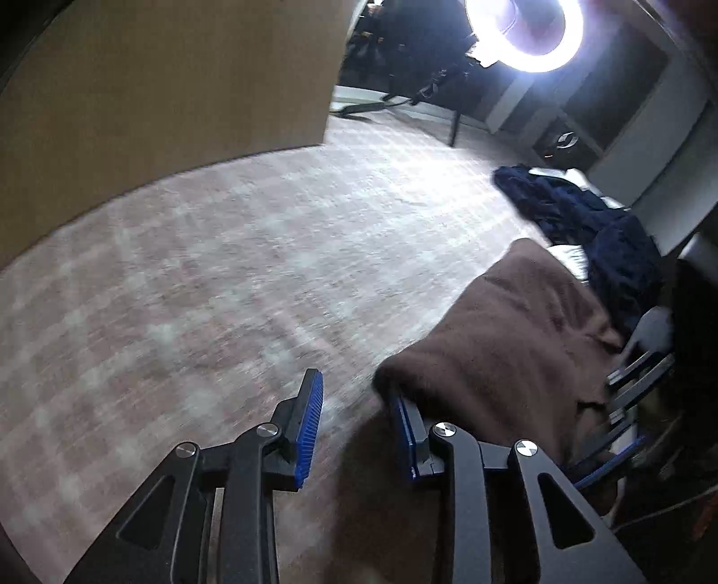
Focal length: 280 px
Please report the distance between the lens and the point at (x=523, y=411). A rough figure will do.
Answer: 4 inches
How much distance separates the camera from the point at (x=483, y=150)? A rough figure will do.
Answer: 23 inches
How far from the point at (x=416, y=464) is the point at (x=265, y=400)? A rough figure will do.
Answer: 4 inches
I'd like the distance from the camera to the point at (x=257, y=390). A rough figure will do.
Answer: 6 inches
